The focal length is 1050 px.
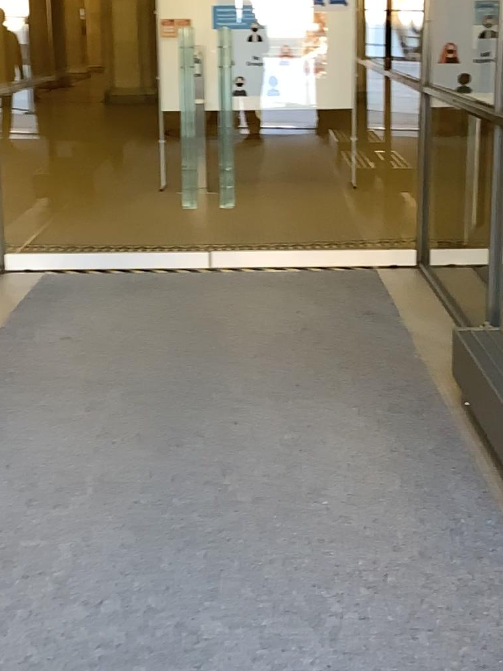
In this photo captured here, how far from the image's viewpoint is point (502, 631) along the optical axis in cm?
278

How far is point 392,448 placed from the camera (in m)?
3.91

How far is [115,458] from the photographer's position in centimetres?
385

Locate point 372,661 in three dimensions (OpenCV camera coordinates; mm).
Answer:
(296, 791, 2667)

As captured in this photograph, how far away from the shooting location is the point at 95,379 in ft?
15.2

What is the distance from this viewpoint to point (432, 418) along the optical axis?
13.7 ft

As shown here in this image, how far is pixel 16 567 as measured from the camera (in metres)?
3.11

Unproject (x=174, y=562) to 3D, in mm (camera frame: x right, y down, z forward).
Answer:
(-224, 657, 3141)

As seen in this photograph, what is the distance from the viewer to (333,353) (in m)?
4.94

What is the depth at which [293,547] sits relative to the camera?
3.22 meters

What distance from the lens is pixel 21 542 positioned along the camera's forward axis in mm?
3249
